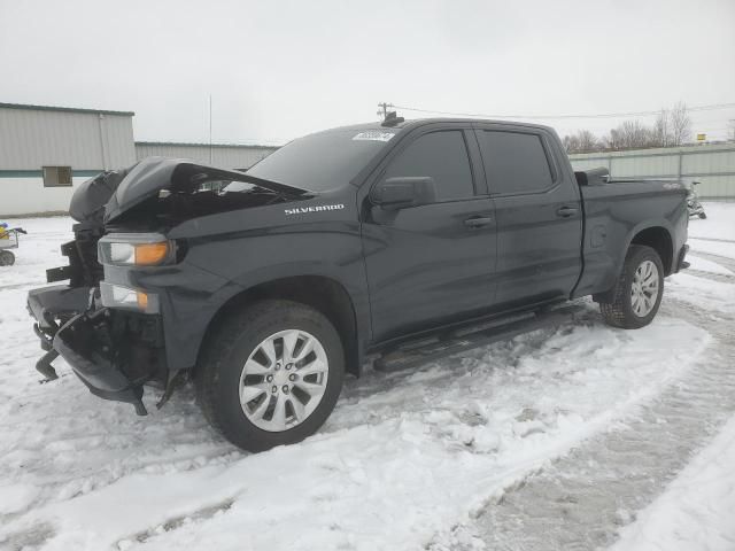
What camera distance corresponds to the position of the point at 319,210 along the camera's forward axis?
116 inches

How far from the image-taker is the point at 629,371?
3943mm

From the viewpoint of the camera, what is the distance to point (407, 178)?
3.03 meters

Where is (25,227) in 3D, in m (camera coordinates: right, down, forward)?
(-11.98, -1.67, 18.55)

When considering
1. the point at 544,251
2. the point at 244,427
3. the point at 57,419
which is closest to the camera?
the point at 244,427

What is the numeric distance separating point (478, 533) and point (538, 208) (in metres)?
2.51

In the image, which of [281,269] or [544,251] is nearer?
[281,269]

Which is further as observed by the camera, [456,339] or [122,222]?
[456,339]

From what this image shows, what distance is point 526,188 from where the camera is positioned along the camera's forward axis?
13.3ft

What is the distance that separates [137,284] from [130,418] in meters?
1.29

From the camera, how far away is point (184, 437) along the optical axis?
10.3ft

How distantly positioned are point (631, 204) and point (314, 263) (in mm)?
3238

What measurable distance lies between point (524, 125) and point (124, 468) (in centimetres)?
372

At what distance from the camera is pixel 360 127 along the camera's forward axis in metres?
3.85

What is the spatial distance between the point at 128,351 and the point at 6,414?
138 centimetres

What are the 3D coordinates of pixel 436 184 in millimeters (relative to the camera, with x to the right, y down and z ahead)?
(464, -610, 3535)

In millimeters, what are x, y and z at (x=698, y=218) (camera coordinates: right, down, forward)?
(10136, -1739, 16188)

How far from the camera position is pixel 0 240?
9.71 m

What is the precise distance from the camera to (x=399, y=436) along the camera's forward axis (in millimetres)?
3037

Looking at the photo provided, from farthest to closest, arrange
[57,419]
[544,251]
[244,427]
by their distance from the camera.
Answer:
[544,251] > [57,419] > [244,427]

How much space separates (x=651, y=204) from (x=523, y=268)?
1.87 m

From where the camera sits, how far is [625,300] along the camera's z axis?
477cm

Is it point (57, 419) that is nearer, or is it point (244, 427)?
point (244, 427)
